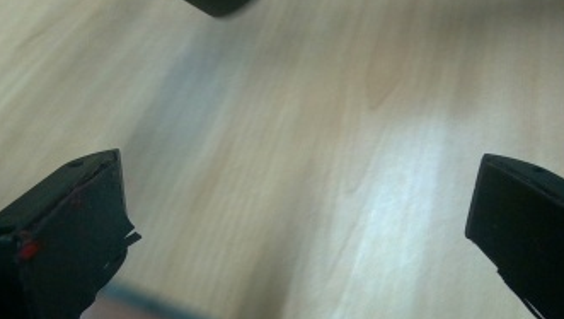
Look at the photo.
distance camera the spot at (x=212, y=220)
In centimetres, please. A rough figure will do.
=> 20 centimetres
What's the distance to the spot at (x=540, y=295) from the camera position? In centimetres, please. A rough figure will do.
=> 7 centimetres
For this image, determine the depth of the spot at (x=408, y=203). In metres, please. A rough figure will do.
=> 0.21 metres
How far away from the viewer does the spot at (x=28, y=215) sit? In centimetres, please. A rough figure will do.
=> 6 centimetres
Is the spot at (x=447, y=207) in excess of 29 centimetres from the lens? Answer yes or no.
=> No
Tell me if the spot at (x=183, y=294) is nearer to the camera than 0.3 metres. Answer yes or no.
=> Yes
